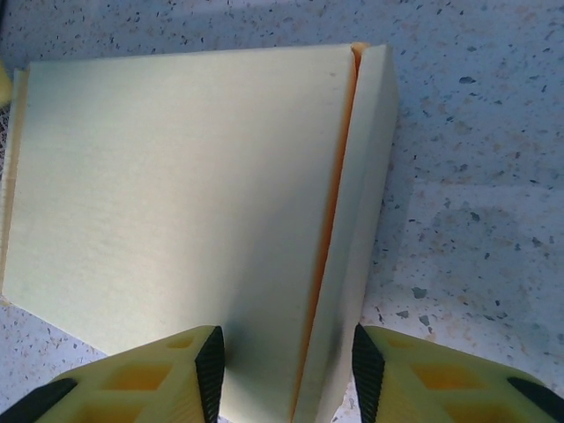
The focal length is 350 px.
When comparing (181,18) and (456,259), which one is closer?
(456,259)

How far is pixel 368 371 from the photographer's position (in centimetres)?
7.8

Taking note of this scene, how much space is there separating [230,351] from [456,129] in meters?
0.096

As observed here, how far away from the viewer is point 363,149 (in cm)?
8.1

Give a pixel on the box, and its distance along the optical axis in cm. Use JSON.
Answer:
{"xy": [176, 194], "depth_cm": 10.5}

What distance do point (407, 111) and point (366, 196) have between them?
0.155ft

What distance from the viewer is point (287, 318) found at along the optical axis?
8.6 cm

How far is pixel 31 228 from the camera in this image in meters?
0.139

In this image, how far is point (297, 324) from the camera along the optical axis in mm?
85

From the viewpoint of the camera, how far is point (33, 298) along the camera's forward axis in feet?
0.447

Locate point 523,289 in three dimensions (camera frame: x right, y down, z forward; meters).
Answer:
(0.070, 0.022, 0.099)

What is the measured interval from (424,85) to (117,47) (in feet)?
0.537

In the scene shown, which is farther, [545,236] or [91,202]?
[91,202]

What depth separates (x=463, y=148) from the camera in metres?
0.108

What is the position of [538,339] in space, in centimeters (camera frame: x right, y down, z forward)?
(7.2, 3.5, 9.7)

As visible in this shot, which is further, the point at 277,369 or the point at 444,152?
the point at 444,152

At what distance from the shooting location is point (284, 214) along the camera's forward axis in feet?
0.291

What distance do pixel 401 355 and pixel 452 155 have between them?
0.225 feet
